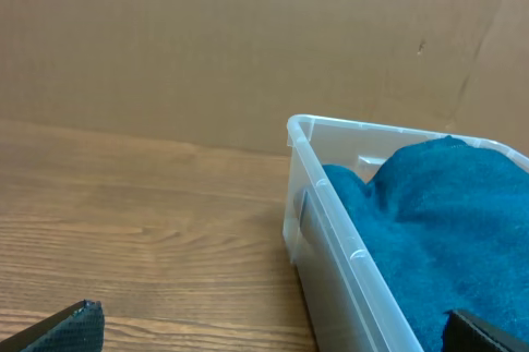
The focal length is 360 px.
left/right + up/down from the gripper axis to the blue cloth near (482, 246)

right: 147 millimeters, then down: 67 millimeters

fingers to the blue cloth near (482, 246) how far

about 211 millimeters

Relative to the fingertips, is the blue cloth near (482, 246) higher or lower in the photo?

higher

